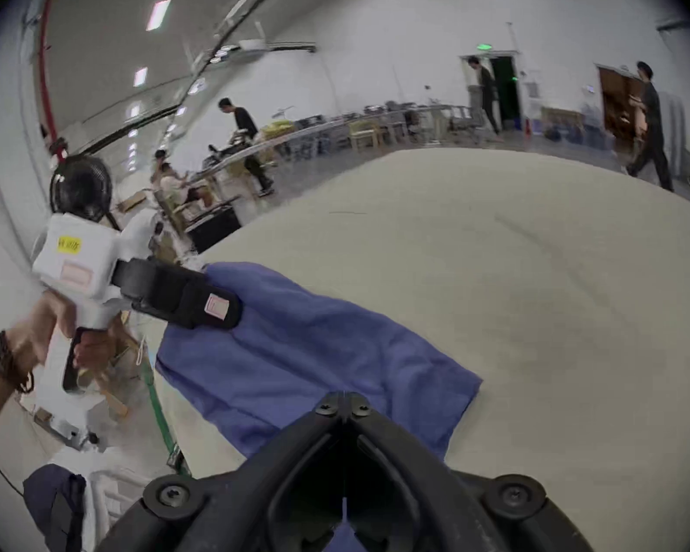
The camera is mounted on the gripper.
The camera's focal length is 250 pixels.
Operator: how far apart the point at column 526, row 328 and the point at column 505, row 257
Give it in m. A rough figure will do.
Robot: 0.15 m
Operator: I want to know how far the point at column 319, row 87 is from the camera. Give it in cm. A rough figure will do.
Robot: 704 cm
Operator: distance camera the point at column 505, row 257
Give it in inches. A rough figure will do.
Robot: 13 in
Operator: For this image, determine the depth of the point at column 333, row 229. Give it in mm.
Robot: 575 mm
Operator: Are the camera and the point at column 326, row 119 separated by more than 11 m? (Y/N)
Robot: N
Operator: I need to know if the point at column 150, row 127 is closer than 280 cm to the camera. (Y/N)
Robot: N
